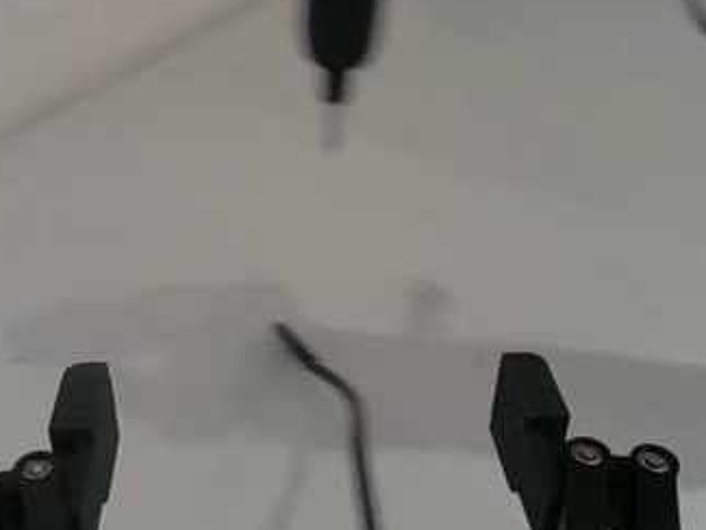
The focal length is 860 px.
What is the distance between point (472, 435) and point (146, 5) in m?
0.458

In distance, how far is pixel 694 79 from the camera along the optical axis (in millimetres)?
805

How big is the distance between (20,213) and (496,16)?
576 mm

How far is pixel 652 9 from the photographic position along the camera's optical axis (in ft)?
3.163

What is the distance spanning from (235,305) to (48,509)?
292 mm

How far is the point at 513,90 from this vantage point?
75.1 cm

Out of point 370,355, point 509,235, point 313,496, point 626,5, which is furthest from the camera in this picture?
point 626,5

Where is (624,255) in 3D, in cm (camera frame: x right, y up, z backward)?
(15.5, 0.5, -50.7)

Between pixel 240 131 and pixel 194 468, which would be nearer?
pixel 194 468

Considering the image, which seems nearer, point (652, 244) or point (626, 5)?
point (652, 244)

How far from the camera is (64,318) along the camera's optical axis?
0.403m

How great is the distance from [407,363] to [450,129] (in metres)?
0.312

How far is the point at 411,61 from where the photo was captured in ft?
2.566

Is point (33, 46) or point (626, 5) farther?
point (626, 5)

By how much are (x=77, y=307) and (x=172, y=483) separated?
13.4 cm

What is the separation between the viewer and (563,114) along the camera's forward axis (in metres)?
0.709

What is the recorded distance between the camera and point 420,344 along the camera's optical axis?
1.341 feet

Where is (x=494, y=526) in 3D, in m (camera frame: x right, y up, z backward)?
(0.051, -0.095, -0.309)

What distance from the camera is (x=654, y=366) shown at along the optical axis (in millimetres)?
410

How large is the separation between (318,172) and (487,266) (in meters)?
0.149

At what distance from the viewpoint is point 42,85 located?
1.902 ft

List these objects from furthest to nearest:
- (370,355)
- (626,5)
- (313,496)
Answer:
(626,5) > (370,355) > (313,496)

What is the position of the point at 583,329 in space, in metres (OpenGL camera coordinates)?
(0.113, -0.032, -0.433)
